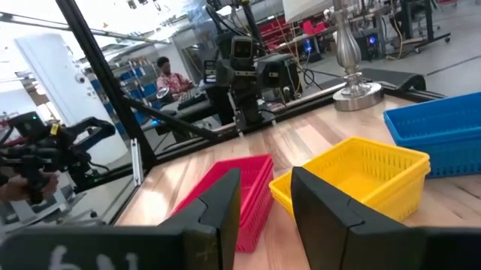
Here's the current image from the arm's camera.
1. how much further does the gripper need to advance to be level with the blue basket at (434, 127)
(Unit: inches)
Approx. 9.9 inches
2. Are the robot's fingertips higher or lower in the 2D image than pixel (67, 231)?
Higher
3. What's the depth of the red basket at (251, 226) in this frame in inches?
Approx. 12.5 inches
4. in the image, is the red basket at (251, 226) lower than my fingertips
Yes
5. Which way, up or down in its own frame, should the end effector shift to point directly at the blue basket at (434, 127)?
Down
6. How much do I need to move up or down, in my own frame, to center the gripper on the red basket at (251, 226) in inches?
Down 6.5 inches
